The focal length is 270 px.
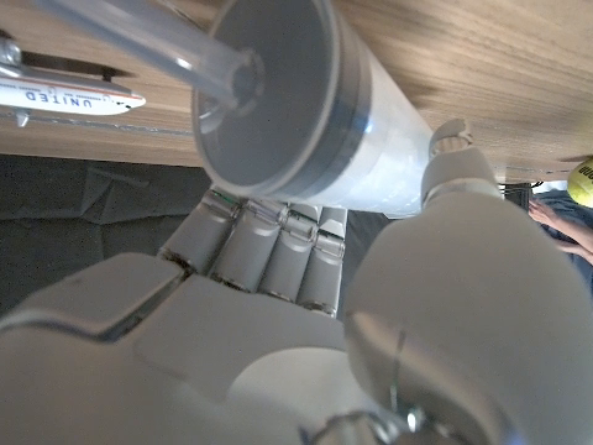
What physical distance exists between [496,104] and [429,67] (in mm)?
88

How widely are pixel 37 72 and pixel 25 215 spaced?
1.520ft

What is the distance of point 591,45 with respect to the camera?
0.12 meters

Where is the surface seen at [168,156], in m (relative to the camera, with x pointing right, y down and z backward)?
(-0.199, -0.095, -0.441)

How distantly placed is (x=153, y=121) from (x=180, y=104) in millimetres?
63

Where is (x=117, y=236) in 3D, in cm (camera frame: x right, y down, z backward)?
(-32.9, 2.5, -52.1)

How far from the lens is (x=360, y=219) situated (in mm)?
686

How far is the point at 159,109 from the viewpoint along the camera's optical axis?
0.23 meters

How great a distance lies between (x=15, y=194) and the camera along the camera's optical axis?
0.47 m

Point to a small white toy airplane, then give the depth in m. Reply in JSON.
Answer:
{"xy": [17, 85], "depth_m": 0.144}

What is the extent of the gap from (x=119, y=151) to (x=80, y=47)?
305 millimetres

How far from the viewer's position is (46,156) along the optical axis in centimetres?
47.7

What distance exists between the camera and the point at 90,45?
0.14 m

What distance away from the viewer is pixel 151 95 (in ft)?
0.66

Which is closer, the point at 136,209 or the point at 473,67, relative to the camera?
the point at 473,67

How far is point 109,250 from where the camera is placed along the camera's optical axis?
20.38 inches

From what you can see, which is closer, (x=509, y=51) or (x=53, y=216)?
(x=509, y=51)

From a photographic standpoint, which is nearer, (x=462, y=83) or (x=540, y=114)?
(x=462, y=83)
